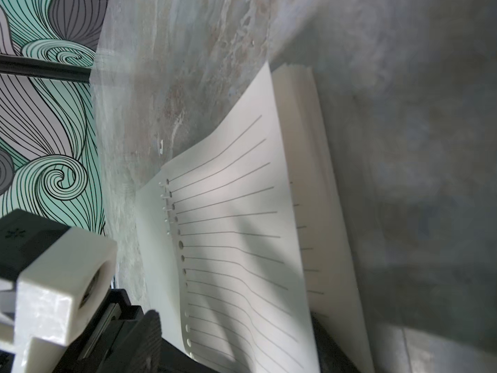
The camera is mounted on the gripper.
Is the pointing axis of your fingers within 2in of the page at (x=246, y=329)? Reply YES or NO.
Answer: YES
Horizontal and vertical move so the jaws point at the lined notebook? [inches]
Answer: Right: 0.4in, then up: 0.3in
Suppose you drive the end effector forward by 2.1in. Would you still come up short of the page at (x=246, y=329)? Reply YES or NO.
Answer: NO
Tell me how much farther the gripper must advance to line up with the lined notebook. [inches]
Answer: 1.4in
